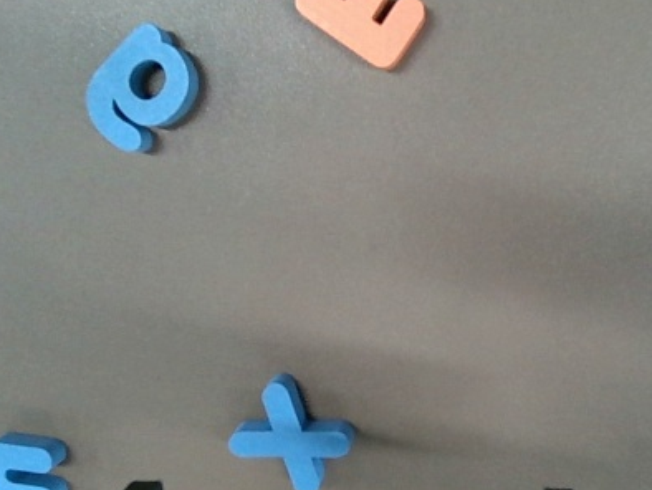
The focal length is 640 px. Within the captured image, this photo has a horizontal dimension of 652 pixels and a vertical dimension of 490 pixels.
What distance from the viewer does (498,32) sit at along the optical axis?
0.564 ft

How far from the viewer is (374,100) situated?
0.597ft

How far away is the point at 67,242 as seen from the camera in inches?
8.27

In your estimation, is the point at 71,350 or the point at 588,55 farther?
the point at 71,350

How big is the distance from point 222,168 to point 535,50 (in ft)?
0.312

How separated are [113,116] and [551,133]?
0.124m

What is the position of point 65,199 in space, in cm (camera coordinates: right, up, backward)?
(-8.0, 1.4, -20.8)

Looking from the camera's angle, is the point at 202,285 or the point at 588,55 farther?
the point at 202,285

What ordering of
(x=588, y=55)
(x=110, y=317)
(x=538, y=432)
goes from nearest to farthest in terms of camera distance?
(x=588, y=55) < (x=538, y=432) < (x=110, y=317)

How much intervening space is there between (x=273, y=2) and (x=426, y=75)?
0.154 ft

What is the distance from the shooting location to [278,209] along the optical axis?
194 mm

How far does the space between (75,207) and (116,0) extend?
63mm

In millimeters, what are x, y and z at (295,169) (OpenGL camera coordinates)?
(-8, 22, -191)

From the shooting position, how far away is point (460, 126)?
17.8 centimetres

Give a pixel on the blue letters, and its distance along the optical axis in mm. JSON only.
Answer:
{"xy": [293, 437], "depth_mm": 197}

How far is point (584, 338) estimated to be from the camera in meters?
0.180

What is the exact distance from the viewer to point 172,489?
0.717 feet

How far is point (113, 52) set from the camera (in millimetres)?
189
